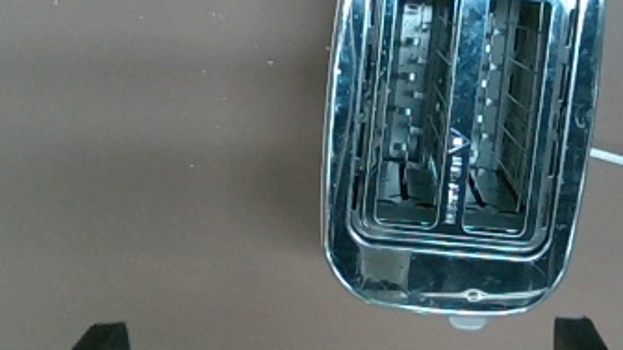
1. Is 6 inches more than the distance from the fingertips to the toaster? Write 1 for yes and 0 for no.
0
